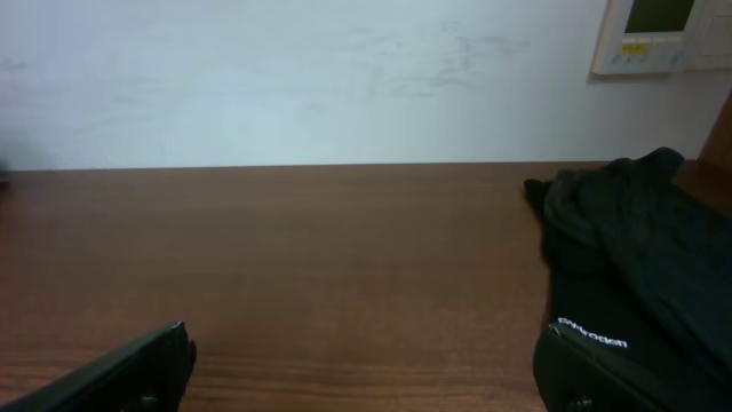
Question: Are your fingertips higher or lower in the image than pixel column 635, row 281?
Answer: lower

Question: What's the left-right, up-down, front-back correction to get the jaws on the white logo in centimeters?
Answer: right: 21cm, down: 15cm and forward: 15cm

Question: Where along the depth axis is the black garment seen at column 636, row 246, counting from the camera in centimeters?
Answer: 37cm

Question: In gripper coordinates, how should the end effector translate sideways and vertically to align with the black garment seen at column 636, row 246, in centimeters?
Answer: right: 28cm and down: 12cm

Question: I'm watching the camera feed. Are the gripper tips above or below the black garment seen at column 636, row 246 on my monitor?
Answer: below

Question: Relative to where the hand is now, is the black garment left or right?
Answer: right

